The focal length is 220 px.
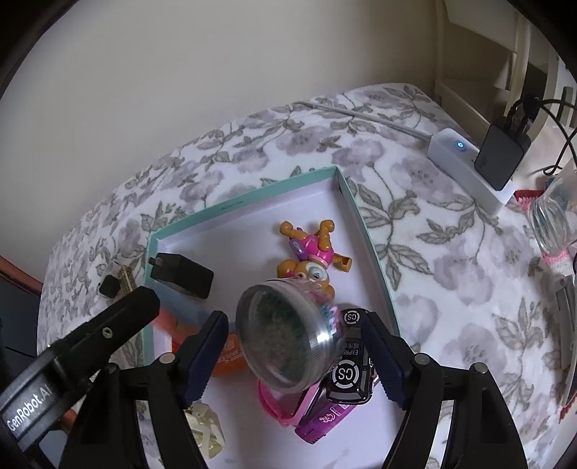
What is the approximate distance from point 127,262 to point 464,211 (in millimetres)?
450

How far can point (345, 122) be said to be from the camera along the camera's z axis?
0.892 feet

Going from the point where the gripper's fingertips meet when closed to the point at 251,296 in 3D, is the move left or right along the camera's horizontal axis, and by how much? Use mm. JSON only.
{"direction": "left", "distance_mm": 22}

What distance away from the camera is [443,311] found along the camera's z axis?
6.02 inches

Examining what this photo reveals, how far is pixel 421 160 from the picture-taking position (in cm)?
21.7

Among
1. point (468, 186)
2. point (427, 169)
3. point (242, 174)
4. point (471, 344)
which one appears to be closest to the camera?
point (471, 344)

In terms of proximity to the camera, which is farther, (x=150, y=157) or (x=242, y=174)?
(x=150, y=157)

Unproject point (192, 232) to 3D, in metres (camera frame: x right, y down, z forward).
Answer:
(-0.120, -0.026, 0.245)

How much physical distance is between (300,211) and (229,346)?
14.6cm

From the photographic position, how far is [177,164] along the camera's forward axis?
1.103 ft

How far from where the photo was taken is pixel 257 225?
0.230 meters

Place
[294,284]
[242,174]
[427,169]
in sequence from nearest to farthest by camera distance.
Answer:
[294,284]
[427,169]
[242,174]

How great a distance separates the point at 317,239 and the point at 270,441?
0.596ft

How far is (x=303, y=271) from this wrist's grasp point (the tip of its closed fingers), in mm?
41

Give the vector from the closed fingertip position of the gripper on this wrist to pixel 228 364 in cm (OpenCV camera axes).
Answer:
(-5.2, 5.2, 2.8)

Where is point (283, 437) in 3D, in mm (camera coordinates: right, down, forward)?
(-8, 155, 140)

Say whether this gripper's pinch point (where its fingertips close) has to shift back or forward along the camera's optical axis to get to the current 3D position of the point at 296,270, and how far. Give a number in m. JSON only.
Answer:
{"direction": "forward", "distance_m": 0.035}

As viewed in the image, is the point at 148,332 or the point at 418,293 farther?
the point at 148,332

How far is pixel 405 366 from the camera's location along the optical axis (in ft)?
0.224

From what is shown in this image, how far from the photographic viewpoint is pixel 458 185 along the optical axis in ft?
0.632

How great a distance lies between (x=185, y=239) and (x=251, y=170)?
122mm

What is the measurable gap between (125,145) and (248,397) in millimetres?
506

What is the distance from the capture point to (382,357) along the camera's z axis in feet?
0.269

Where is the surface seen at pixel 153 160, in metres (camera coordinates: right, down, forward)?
(-0.299, -0.202, 0.376)

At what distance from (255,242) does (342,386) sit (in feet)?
0.512

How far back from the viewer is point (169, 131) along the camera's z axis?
0.339 metres
